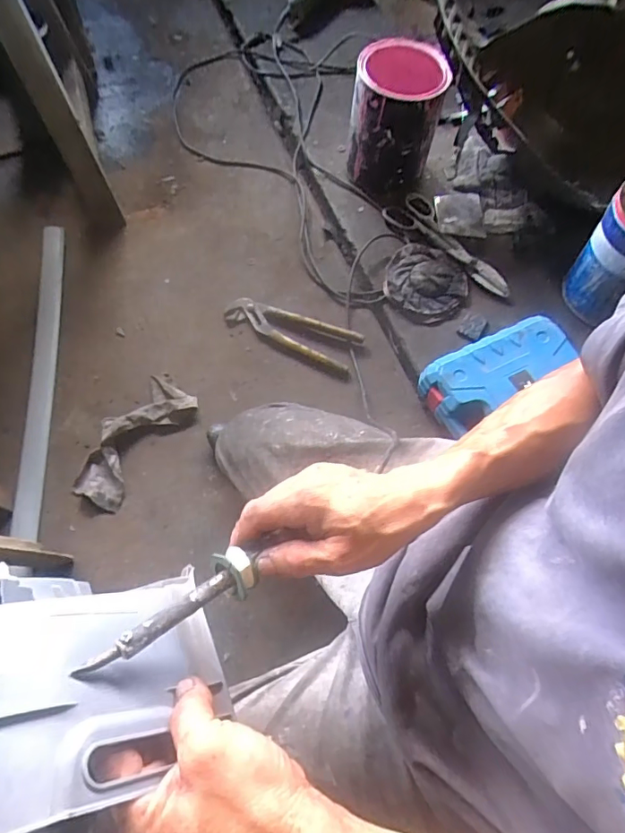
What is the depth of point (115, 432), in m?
0.768
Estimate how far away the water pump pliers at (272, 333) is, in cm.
87.9
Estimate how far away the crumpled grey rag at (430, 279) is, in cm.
91.4
